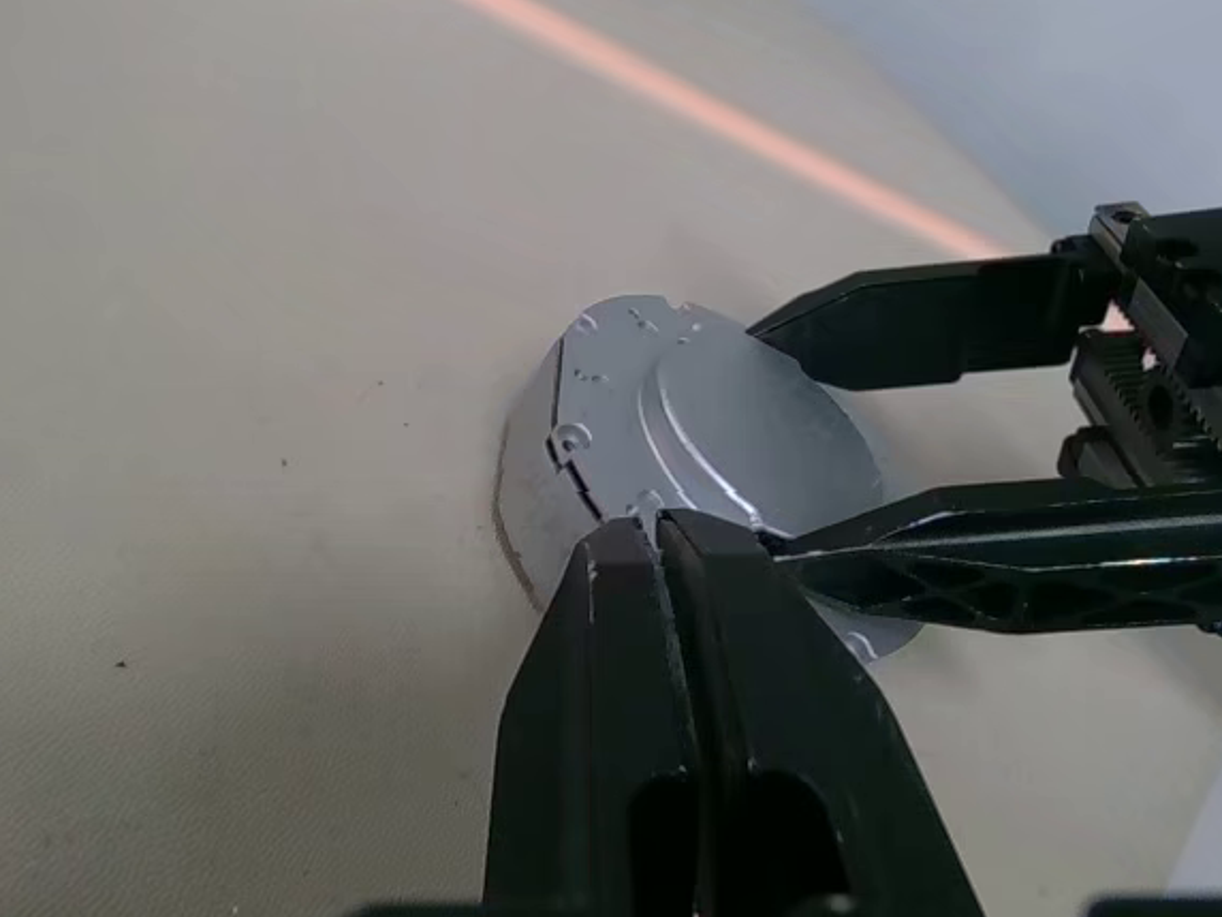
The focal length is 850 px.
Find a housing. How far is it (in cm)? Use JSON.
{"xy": [697, 409], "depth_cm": 16.0}
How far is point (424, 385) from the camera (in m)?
0.186
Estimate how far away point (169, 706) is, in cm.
12.2
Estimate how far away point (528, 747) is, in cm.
6.5
